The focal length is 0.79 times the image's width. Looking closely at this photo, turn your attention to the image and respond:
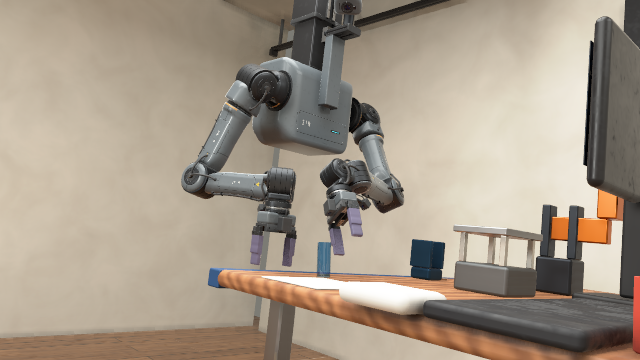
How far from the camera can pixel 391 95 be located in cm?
361.1

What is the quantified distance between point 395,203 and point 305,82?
1.599 feet

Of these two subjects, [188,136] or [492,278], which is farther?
[188,136]

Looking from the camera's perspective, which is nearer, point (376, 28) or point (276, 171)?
point (276, 171)

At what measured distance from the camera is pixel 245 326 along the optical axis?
4.404 m

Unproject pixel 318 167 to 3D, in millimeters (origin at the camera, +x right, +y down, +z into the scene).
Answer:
(-12, -99, 4052)

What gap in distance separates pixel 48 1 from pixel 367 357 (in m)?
3.160

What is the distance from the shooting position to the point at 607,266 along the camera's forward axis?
2451 mm

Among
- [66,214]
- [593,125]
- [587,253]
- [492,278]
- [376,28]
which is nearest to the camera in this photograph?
[593,125]

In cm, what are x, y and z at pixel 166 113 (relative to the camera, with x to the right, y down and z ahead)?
(-117.9, -51.1, 393.2)

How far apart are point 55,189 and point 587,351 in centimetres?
345.3

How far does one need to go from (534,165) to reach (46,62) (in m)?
3.095

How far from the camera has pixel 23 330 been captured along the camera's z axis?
3.262 m

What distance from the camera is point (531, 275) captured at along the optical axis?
1418mm

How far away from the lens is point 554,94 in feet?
9.073

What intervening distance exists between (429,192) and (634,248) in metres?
1.876

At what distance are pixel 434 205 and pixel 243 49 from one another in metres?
2.240

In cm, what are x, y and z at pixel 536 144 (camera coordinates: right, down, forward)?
(118.3, -19.4, 279.5)

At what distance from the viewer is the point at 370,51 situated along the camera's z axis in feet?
12.563

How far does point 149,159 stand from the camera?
383.8 cm

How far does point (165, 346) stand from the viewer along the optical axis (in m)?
3.418

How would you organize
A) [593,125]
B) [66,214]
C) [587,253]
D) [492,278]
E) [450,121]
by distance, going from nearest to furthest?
[593,125] → [492,278] → [587,253] → [450,121] → [66,214]
